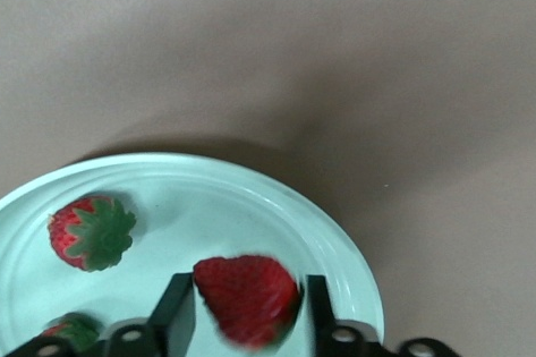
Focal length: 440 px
Determine the physical width of the red strawberry. Report lengths in cm. Answer in JSON. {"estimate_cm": 2.8}
Which is farther from the spot the photo was taken from, the red strawberry or the plate? Answer in JSON. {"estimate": "plate"}
